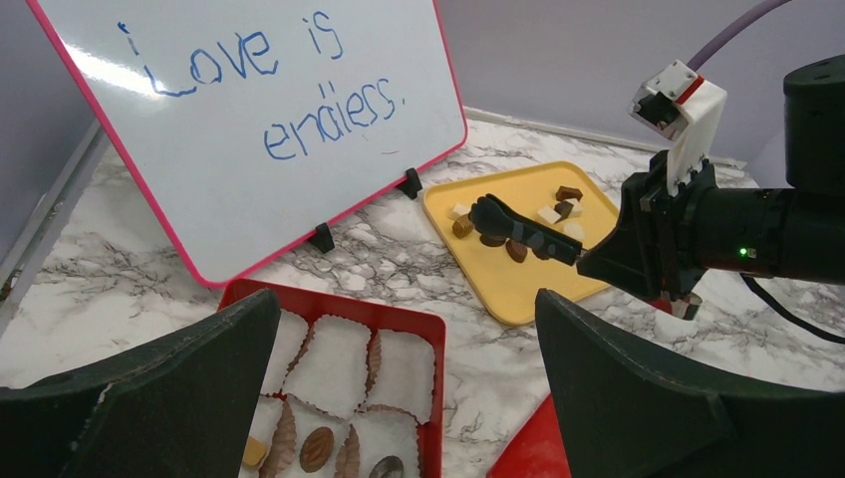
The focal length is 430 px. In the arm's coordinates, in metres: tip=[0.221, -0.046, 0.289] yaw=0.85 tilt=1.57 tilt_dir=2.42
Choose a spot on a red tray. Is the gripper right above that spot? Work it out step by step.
Red tray: pixel (532, 458)
Spot straight below the gripper: (329, 476)
Offset right in the image ≈ 0.187 m
Offset up in the image ≈ 0.023 m
Image right, in the arm's axes = (cos(yaw), sin(yaw)) = (cos(0.85), sin(0.85)) = (0.660, 0.751)
Image up, in the arm's axes = (-sin(yaw), cos(yaw)) = (-0.751, 0.660)
Move = offset right × image right + offset up × image up = 0.187 × (0.660, 0.751) + 0.023 × (-0.751, 0.660) = (0.106, 0.156) m
Target = tip + move = (0.221, -0.046) + (0.106, 0.156) = (0.327, 0.110) m
Distance to move = √(0.106² + 0.156²) = 0.189 m
Lined up (within 0.02 m)? 0.189 ≥ 0.02, so no
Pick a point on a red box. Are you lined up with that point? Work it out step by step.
Red box: pixel (312, 304)
Spot straight below the gripper: (329, 476)
Offset right in the image ≈ -0.037 m
Offset up in the image ≈ 0.134 m
Image right, in the arm's axes = (cos(yaw), sin(yaw)) = (cos(0.85), sin(0.85)) = (0.660, 0.751)
Image up, in the arm's axes = (-sin(yaw), cos(yaw)) = (-0.751, 0.660)
Move = offset right × image right + offset up × image up = -0.037 × (0.660, 0.751) + 0.134 × (-0.751, 0.660) = (-0.125, 0.061) m
Target = tip + move = (0.221, -0.046) + (-0.125, 0.061) = (0.096, 0.015) m
Distance to move = √((-0.125)² + 0.061²) = 0.139 m
Lined up (within 0.02 m)? 0.139 ≥ 0.02, so no
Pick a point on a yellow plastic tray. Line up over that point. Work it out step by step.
Yellow plastic tray: pixel (505, 281)
Spot straight below the gripper: (329, 476)
Offset right in the image ≈ 0.185 m
Offset up in the image ≈ 0.223 m
Image right, in the arm's axes = (cos(yaw), sin(yaw)) = (cos(0.85), sin(0.85)) = (0.660, 0.751)
Image up, in the arm's axes = (-sin(yaw), cos(yaw)) = (-0.751, 0.660)
Move = offset right × image right + offset up × image up = 0.185 × (0.660, 0.751) + 0.223 × (-0.751, 0.660) = (-0.045, 0.286) m
Target = tip + move = (0.221, -0.046) + (-0.045, 0.286) = (0.176, 0.240) m
Distance to move = √((-0.045)² + 0.286²) = 0.290 m
Lined up before moving (within 0.02 m)? 0.290 ≥ 0.02, so no
